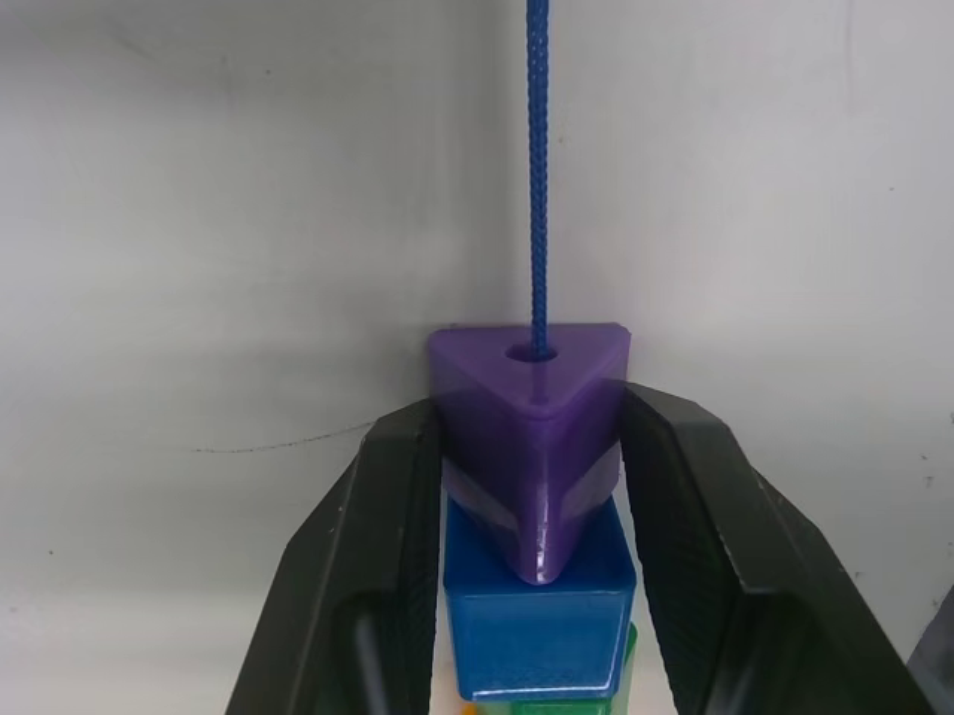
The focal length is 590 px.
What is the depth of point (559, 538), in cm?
8.5
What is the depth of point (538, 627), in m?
0.092
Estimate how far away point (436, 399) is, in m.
0.093
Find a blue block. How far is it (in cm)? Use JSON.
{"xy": [537, 632], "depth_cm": 9.2}
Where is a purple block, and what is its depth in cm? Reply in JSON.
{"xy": [531, 431], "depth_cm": 7.4}
